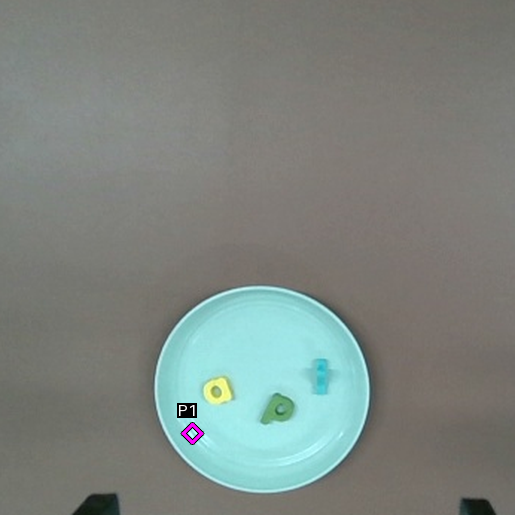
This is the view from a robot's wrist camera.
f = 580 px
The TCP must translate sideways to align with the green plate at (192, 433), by 12.1 centimeters left.
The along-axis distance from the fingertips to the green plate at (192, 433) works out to 38.3 centimeters.
